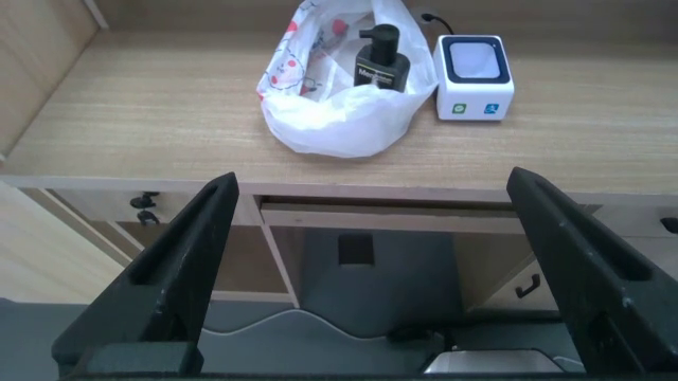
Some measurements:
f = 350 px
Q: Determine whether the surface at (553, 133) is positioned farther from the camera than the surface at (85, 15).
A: no
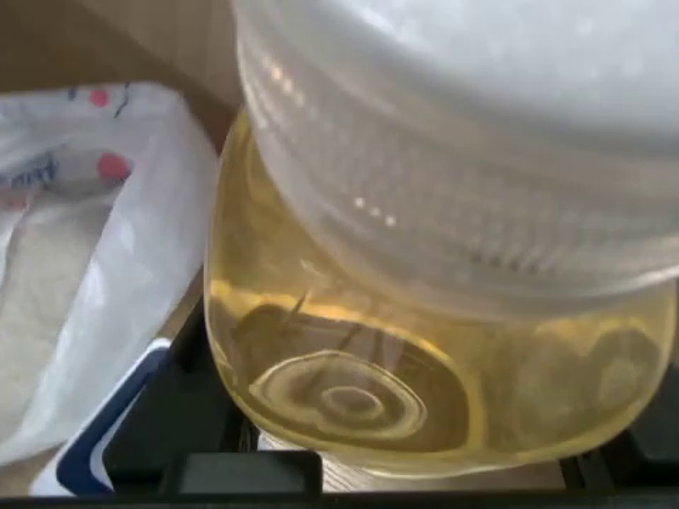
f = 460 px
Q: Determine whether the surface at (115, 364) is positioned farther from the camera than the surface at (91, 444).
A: yes
